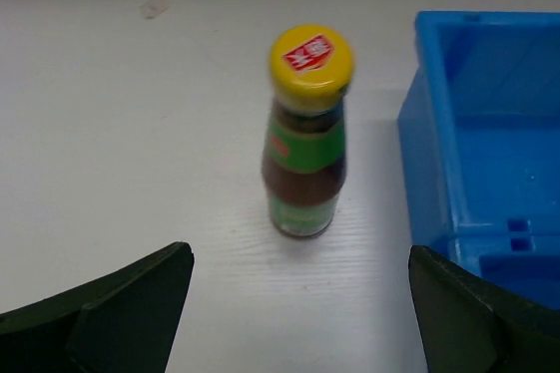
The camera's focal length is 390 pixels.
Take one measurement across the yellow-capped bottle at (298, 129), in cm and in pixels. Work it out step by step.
Real size ≈ 3.6 cm
Edges: (267, 127), (345, 133)
Apparent size = √((345 - 267)² + (133 - 127)²) = 78 px
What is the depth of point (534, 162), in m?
0.347
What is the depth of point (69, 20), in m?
0.377
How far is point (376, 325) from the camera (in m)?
0.299
